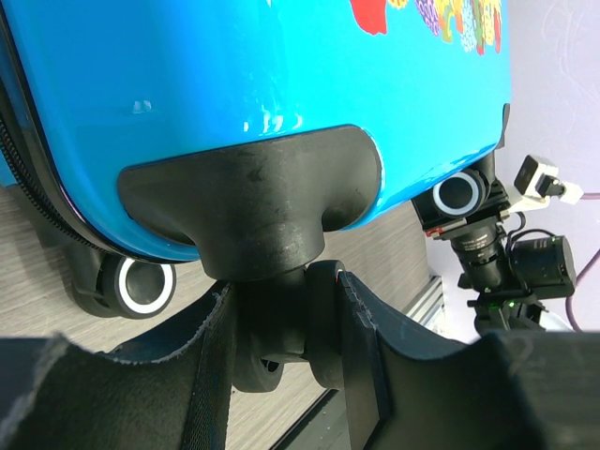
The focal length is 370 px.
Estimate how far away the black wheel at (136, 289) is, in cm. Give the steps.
Actual span ≈ 5.2 cm
Edge pixels: (100, 283), (173, 295)
Apparent span = √((173 - 100)² + (295 - 283)²) = 74 px
Depth = focal length × actual span / apparent span = 370 × 5.2 / 74 = 26.0 cm
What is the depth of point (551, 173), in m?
0.41
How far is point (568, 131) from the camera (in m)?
0.66
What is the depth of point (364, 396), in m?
0.08
